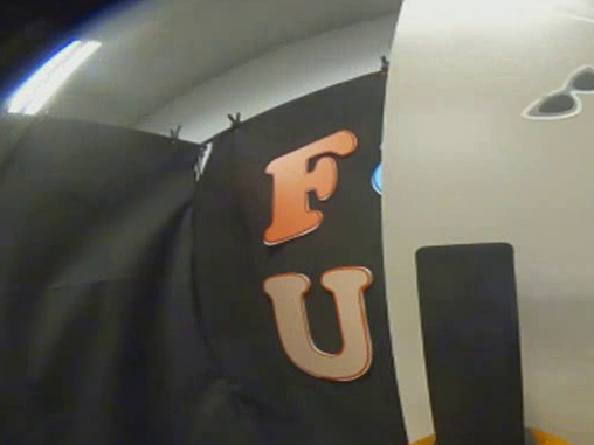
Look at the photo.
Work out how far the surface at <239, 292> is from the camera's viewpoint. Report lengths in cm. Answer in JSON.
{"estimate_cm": 109.9}
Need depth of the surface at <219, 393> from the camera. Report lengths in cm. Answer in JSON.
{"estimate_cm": 109.2}
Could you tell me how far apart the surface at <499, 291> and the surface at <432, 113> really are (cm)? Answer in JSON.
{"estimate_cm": 11.3}
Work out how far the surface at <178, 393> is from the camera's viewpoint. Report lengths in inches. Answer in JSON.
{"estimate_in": 41.8}
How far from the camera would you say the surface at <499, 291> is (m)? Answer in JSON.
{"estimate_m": 0.098}
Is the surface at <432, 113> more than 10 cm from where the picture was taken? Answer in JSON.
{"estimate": true}
